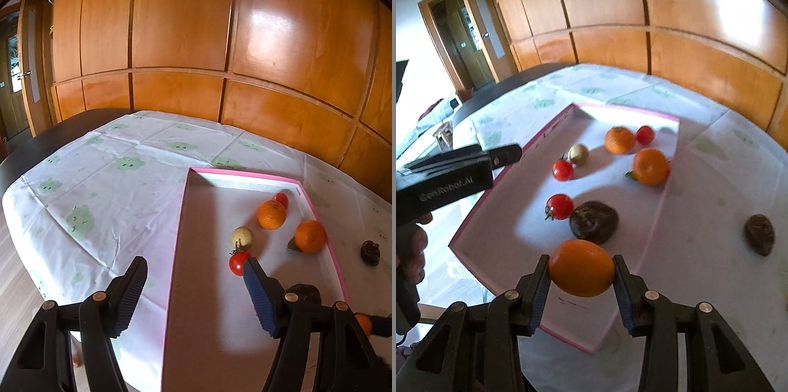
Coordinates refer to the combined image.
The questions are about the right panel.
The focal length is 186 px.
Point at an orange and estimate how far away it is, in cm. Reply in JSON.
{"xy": [581, 268], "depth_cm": 9.9}
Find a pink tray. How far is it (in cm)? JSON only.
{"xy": [511, 191], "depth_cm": 23.3}
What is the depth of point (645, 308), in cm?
7.1
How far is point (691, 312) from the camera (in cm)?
6.4
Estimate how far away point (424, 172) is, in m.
0.08
